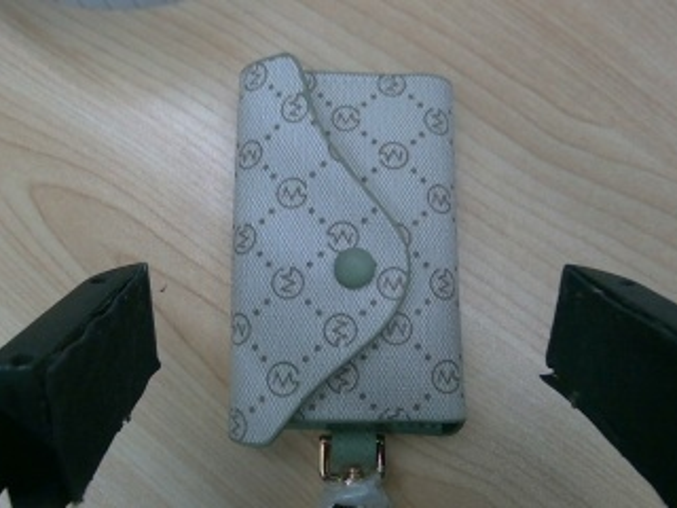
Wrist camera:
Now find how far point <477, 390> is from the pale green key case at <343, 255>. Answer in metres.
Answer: They're about 0.06 m apart.
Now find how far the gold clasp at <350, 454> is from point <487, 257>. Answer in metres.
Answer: They're about 0.07 m apart.
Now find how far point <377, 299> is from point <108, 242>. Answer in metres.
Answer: They're about 0.09 m apart.
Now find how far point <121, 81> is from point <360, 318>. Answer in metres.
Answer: They're about 0.12 m apart.
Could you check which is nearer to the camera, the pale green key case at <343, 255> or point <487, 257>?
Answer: The nearer one is the pale green key case at <343, 255>.
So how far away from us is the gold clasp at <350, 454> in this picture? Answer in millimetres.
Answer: 125 mm, roughly.
